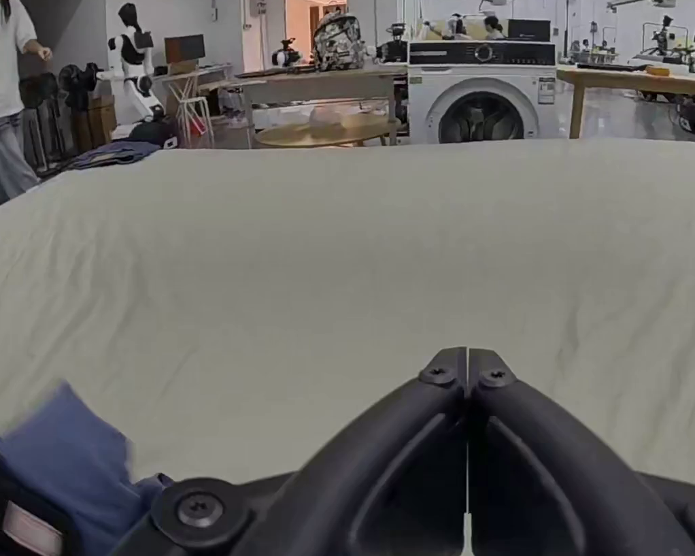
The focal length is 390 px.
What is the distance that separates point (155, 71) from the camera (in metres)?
4.649

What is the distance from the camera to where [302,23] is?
5.951 metres

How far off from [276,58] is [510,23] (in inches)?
205.63

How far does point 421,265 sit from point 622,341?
256 mm

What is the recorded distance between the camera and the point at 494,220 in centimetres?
55.2

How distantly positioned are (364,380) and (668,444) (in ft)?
0.847

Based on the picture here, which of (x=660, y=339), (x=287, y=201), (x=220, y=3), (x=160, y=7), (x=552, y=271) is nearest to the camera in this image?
(x=660, y=339)

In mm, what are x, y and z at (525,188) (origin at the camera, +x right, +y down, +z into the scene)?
(319, -156, 633)

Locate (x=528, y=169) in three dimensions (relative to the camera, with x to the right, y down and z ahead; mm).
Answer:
(372, -219, 717)

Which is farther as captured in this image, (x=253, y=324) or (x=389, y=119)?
(x=389, y=119)

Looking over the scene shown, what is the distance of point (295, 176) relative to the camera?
0.842 metres

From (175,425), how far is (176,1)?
6.414 meters

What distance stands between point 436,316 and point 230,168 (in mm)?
739

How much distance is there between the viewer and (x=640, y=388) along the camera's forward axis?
0.851 feet

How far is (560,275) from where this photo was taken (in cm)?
41.3

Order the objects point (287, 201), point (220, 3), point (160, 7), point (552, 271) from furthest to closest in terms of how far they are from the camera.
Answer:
1. point (220, 3)
2. point (160, 7)
3. point (287, 201)
4. point (552, 271)

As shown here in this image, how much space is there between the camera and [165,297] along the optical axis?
19.35 inches

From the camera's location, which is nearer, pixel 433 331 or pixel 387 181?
pixel 433 331

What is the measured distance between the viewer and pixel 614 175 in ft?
2.077

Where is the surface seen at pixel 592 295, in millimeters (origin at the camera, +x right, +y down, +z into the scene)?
(264, 31, 369)

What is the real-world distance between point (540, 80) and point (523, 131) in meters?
0.218

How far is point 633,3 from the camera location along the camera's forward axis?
14.563ft

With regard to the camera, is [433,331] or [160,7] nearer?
[433,331]
